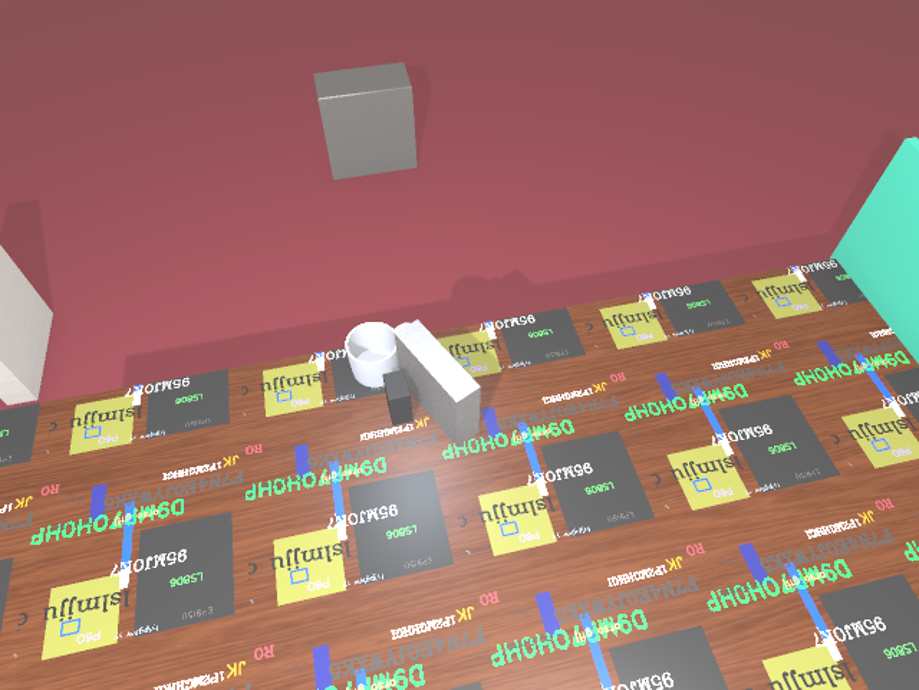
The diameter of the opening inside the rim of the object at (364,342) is 0.078 m.
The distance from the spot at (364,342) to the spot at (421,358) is 0.181 m.
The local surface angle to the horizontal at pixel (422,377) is 89 deg.
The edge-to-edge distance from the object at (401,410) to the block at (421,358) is 0.009 m.
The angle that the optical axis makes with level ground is 53 deg.
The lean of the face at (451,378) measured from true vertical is 90 deg.
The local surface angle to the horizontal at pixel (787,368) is 0 deg.
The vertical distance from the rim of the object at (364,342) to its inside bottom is 0.064 m.
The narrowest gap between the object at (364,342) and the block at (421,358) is 0.008 m.
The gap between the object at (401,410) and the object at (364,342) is 0.027 m.
